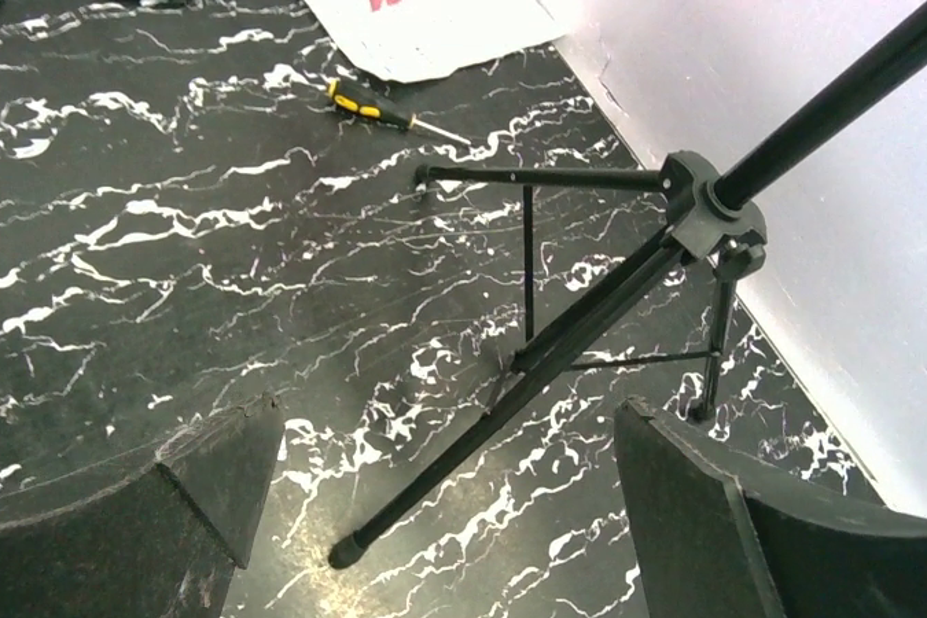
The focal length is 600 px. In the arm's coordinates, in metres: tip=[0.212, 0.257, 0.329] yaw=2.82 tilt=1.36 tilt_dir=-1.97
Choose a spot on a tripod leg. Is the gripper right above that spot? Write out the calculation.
Tripod leg: pixel (346, 552)
Spot straight below the gripper: (304, 554)
Gap right in the image ≈ 0.025 m
Gap up in the image ≈ 0.000 m
Image right, in the arm's axes = (cos(yaw), sin(yaw)) = (cos(2.82), sin(2.82)) = (-0.949, 0.316)
Image up, in the arm's axes = (-sin(yaw), cos(yaw)) = (-0.316, -0.949)
Move = gap right × image right + gap up × image up = 0.025 × (-0.949, 0.316) + 0.000 × (-0.316, -0.949) = (-0.024, 0.008) m
Target = tip + move = (0.212, 0.257) + (-0.024, 0.008) = (0.188, 0.265) m
Length of the move = √((-0.024)² + 0.008²) = 0.025 m
Lined up (within 0.02 m)? 0.025 ≥ 0.02, so no
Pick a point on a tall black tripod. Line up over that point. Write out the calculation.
Tall black tripod: pixel (714, 223)
Spot straight below the gripper: (304, 554)
Gap right in the image ≈ 0.157 m
Gap up in the image ≈ 0.133 m
Image right, in the arm's axes = (cos(yaw), sin(yaw)) = (cos(2.82), sin(2.82)) = (-0.949, 0.316)
Image up, in the arm's axes = (-sin(yaw), cos(yaw)) = (-0.316, -0.949)
Move = gap right × image right + gap up × image up = 0.157 × (-0.949, 0.316) + 0.133 × (-0.316, -0.949) = (-0.191, -0.077) m
Target = tip + move = (0.212, 0.257) + (-0.191, -0.077) = (0.021, 0.180) m
Length of the move = √((-0.191)² + (-0.077)²) = 0.206 m
Lined up before moving (within 0.02 m)? 0.206 ≥ 0.02, so no
